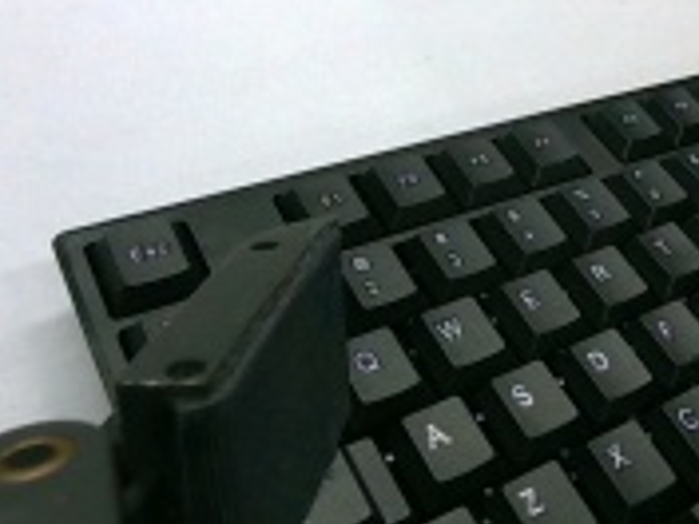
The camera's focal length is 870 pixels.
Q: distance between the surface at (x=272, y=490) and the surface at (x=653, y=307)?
About 5 inches.
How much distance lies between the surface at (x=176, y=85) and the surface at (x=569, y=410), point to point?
That's roughly 6 inches.
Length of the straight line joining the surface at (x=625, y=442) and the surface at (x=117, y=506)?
It comes to 4 inches.
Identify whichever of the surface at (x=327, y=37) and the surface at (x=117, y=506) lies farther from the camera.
The surface at (x=327, y=37) is the more distant one.
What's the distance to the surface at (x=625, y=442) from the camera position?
The surface at (x=625, y=442) sits about 6 inches away.
